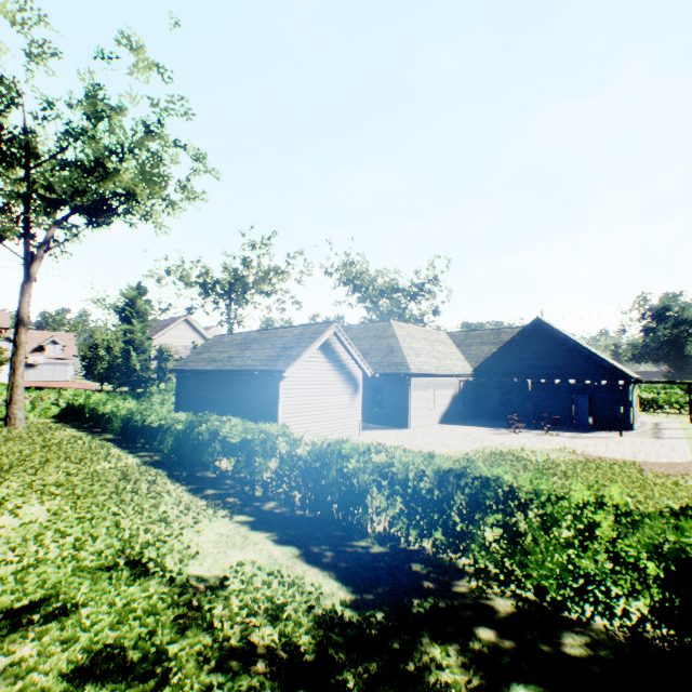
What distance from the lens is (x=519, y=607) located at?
184 inches

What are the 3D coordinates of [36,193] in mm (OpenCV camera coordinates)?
(-17305, -8547, 19328)

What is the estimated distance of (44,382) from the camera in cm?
5009

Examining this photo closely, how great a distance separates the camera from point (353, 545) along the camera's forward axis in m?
6.75

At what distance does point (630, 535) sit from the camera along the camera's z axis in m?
4.04

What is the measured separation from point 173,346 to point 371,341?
36408 mm

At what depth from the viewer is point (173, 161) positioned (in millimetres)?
25688

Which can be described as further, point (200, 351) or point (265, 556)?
point (200, 351)

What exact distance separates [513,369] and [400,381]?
1075 centimetres

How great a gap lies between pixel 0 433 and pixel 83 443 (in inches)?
212

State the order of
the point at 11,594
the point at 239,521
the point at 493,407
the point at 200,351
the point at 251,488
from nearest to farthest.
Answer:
the point at 11,594 < the point at 239,521 < the point at 251,488 < the point at 200,351 < the point at 493,407

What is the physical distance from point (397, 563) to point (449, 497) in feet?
5.26

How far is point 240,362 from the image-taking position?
54.3 ft

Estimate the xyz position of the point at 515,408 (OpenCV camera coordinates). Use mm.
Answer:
(13037, 4790, 26656)

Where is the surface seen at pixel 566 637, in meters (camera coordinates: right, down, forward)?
(2.87, 3.80, 4.52)

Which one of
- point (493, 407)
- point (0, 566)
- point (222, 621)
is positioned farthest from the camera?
point (493, 407)

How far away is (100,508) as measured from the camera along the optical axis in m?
7.35

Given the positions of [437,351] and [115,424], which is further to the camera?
[437,351]

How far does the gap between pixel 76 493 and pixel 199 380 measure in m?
11.1

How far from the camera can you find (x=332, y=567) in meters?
5.90

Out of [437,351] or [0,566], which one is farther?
[437,351]

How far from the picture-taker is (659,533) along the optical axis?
4.05 meters

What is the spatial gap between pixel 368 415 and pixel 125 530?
59.5ft
